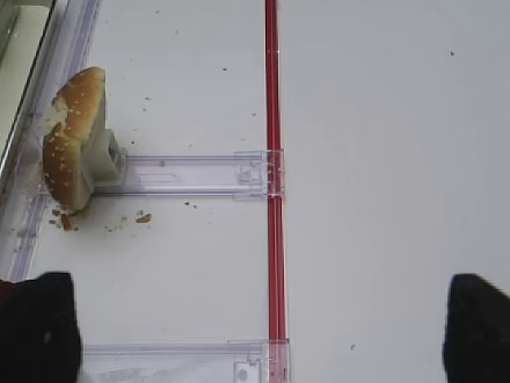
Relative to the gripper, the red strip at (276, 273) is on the right.
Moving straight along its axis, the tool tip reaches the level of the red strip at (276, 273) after 0.21 meters.
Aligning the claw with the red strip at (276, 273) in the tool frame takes 0.01 meters right and 0.13 meters down.
